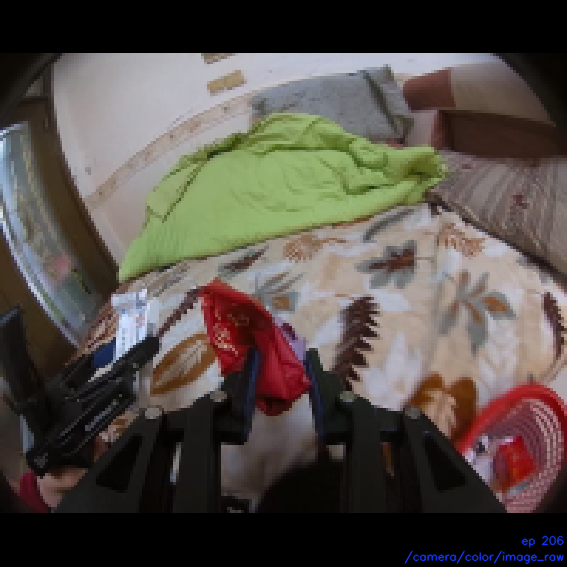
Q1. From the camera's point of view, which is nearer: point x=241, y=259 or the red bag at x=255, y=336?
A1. That would be the red bag at x=255, y=336.

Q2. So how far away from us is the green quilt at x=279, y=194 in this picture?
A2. It's about 64.3 centimeters away.

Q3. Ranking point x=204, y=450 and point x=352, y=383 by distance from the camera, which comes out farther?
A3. That would be point x=352, y=383.

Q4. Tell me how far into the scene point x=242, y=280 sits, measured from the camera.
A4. It's roughly 47.8 centimeters from the lens.

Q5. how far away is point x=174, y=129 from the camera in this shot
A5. 73.6 centimeters from the camera.

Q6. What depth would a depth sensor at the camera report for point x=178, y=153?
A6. 82.1 centimeters.

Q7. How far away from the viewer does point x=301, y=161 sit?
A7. I'd estimate 64.1 centimeters.

